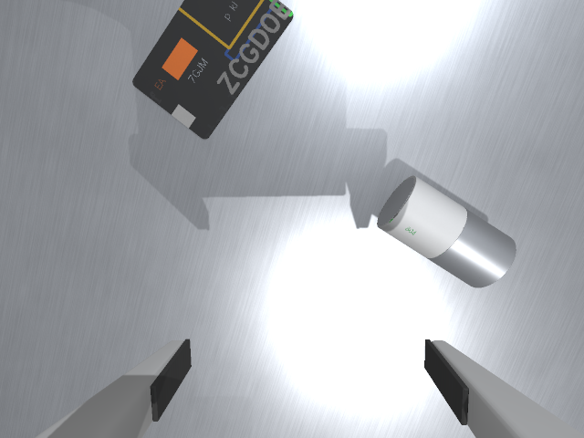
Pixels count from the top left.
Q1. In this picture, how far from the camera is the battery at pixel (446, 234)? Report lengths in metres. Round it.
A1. 0.15 m.

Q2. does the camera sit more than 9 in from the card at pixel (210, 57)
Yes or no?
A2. No.

